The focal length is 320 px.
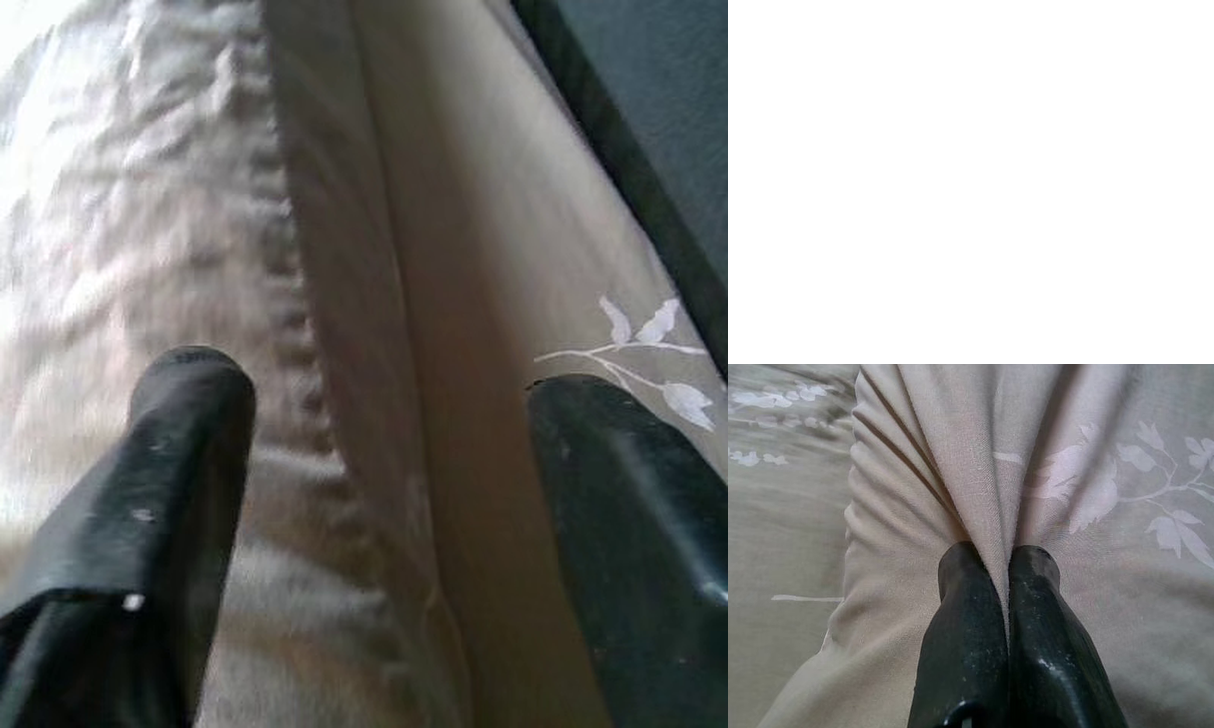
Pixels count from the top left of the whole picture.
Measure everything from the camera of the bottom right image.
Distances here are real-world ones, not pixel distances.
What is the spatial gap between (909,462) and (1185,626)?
11.9 cm

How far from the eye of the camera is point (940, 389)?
10.4 cm

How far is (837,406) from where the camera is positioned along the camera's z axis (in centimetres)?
26.4

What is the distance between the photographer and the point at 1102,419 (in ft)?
0.419

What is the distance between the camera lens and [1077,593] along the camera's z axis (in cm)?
11.1

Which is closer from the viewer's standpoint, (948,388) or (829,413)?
(948,388)

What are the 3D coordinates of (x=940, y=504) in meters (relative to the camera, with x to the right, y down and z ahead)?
(-0.011, -0.015, 0.110)

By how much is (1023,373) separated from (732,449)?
215 millimetres

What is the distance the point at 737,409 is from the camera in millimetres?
230

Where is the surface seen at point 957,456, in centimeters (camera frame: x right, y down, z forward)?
(-0.4, -2.6, 9.1)

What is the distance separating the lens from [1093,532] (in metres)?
0.115

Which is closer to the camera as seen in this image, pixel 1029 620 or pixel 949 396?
pixel 1029 620

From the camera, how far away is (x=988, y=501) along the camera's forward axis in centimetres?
8.3

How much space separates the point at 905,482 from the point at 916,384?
0.035 metres

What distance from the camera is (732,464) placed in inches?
8.48

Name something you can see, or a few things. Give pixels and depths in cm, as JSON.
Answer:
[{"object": "cloth", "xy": [994, 475], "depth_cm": 8.8}]

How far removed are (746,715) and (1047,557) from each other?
19.0 centimetres

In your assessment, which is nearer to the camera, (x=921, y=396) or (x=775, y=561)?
(x=921, y=396)
